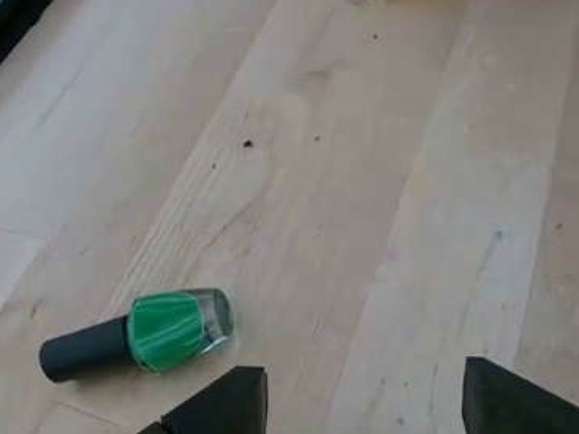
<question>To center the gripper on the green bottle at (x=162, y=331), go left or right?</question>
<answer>Left</answer>
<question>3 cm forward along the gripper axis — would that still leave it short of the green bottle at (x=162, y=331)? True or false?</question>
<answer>True</answer>
